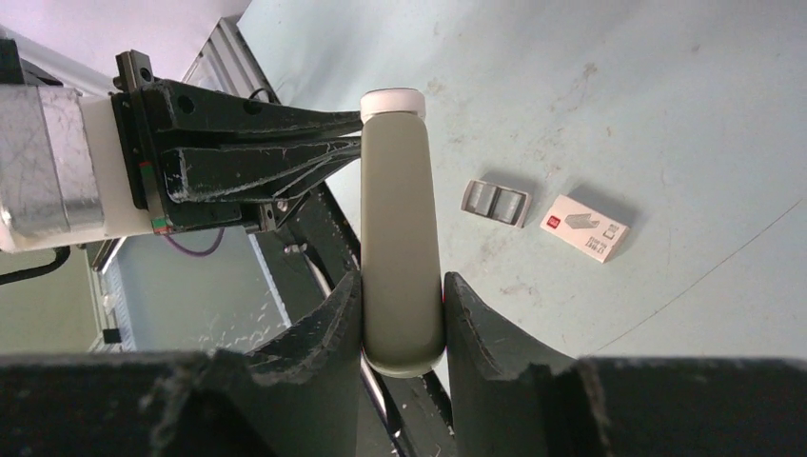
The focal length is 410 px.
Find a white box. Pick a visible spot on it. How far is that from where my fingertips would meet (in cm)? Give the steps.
Where the fingertips would meet: at (404, 278), depth ≈ 14.9 cm
White box: at (592, 232), depth ≈ 29.8 cm
Ahead = object depth - fingertip depth = 29.8 - 14.9 = 14.9 cm
Right of the fingertips ≈ 13.6 cm
Down from the fingertips ≈ -1.5 cm
Straight-line distance = √(ahead² + right² + down²) = √(14.9² + 13.6² + (-1.5)²) = 20.2 cm
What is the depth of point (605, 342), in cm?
29.8
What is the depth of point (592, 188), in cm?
31.8
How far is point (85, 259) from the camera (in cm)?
86.4
